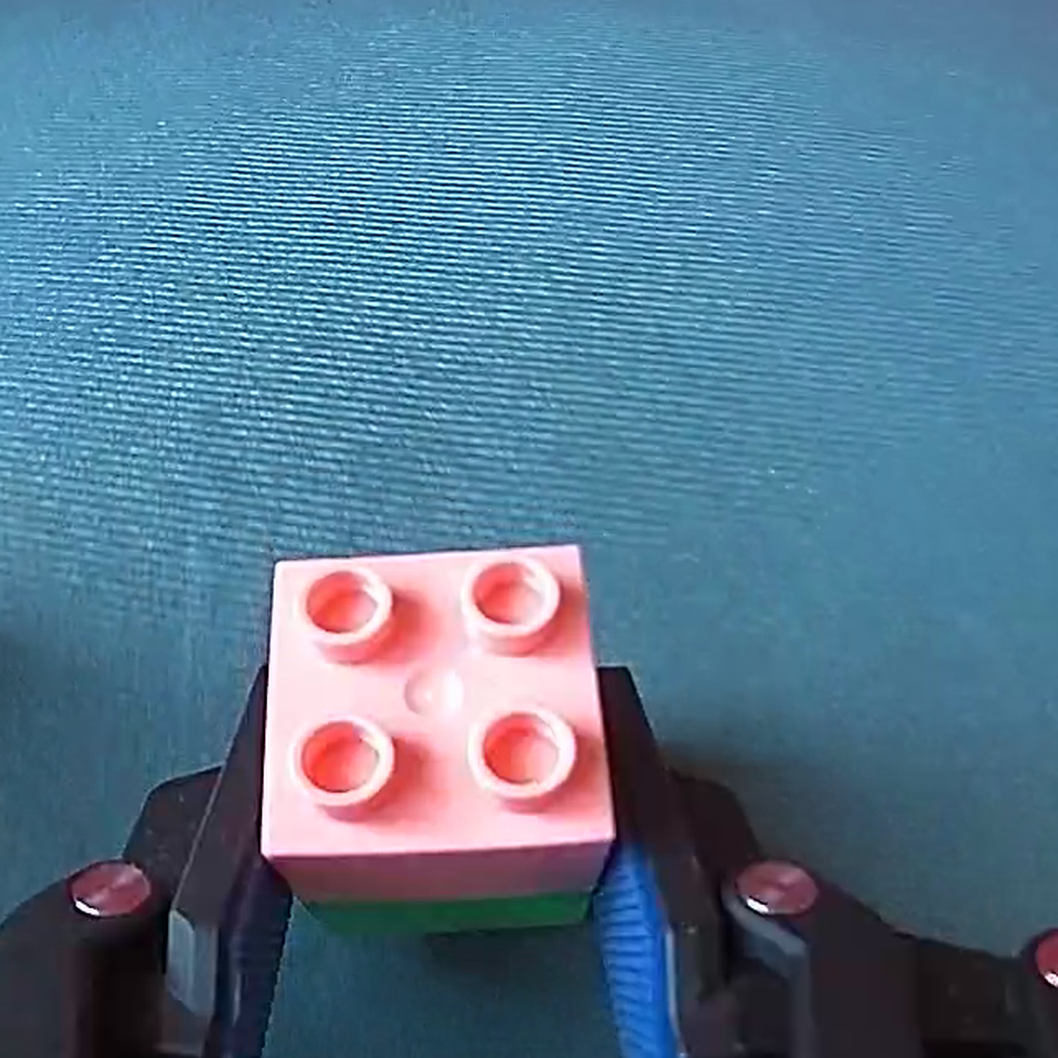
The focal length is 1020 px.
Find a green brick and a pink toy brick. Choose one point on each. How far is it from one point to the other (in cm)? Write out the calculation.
Green brick: pixel (460, 913), depth ~ 9.4 cm
Pink toy brick: pixel (435, 716), depth ~ 8.9 cm
Gap in the image plane ~ 2.3 cm
Depth gap = 9.4 - 8.9 = 0.5 cm
Total distance = sqrt(gap in the image plane**2 + depth gap**2) = sqrt(2.3**2 + 0.5**2) = 2.4 cm
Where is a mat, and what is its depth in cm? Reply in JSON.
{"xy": [460, 238], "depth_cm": 20.6}
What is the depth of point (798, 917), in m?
0.072
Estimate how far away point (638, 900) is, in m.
0.077
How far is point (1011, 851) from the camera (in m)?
0.119
